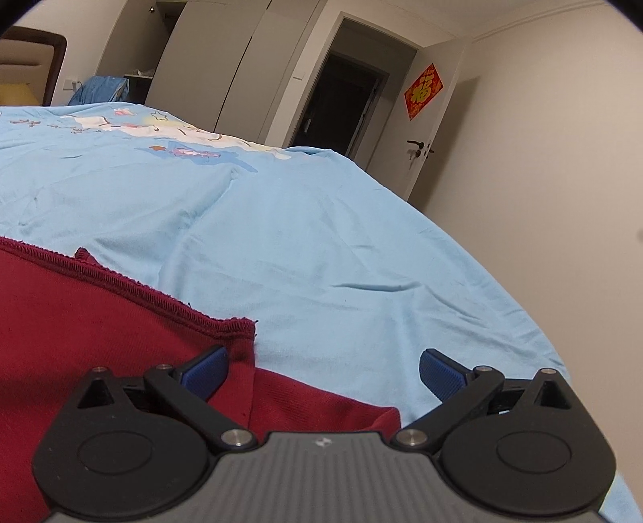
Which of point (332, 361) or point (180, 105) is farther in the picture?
point (180, 105)

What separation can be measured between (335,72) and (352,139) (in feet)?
3.471

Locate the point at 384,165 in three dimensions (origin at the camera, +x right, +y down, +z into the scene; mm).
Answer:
(505, -965, 2394)

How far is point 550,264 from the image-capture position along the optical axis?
1.146 meters

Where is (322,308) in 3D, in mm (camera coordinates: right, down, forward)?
(-3, 21, 202)

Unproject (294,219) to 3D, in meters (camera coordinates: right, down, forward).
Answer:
(-0.038, -0.069, 0.346)

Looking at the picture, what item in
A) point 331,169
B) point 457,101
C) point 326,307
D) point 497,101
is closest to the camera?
point 326,307

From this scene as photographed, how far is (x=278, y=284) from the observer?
0.683 feet

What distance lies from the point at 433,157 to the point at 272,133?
1.474 meters

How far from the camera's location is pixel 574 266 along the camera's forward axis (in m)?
1.010

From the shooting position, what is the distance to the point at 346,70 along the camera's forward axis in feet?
11.308

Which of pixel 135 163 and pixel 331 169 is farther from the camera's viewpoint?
pixel 331 169

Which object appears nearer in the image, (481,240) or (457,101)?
(481,240)

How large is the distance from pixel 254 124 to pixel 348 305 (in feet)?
8.854

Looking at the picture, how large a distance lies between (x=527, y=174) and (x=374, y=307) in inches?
67.54

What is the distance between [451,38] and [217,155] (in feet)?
9.870

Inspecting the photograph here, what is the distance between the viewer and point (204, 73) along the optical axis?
208.6 centimetres

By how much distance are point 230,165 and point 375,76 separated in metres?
4.039

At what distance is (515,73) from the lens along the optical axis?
143.5 centimetres

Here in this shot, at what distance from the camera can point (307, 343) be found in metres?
0.162

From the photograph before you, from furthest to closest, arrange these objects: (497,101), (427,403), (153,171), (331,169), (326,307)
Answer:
(497,101) > (331,169) > (153,171) > (326,307) > (427,403)

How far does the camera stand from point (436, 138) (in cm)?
234.5

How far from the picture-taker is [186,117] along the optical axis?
2253 millimetres
